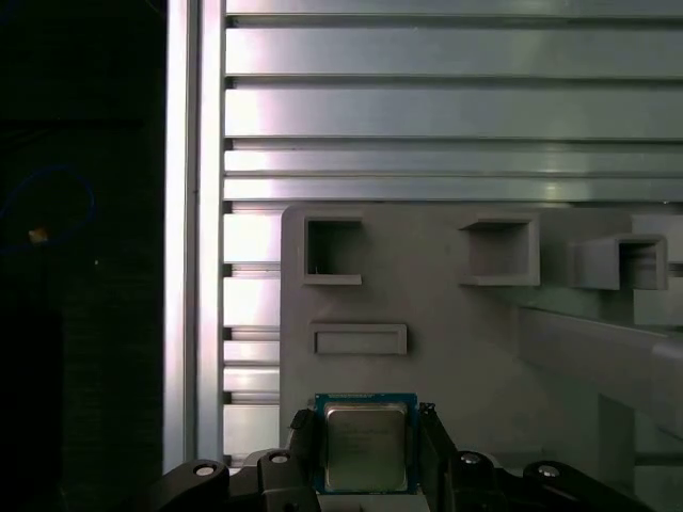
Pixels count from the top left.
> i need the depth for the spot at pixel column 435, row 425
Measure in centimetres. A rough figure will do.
~14 centimetres
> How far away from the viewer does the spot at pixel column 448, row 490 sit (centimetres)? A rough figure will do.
~10 centimetres
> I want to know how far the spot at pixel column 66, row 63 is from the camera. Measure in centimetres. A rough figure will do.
~114 centimetres
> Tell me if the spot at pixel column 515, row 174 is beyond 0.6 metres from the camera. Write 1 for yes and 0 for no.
0
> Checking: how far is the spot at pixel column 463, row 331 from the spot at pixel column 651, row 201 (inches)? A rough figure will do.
~6 inches
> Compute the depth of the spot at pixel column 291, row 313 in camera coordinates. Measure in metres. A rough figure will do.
~0.26 metres
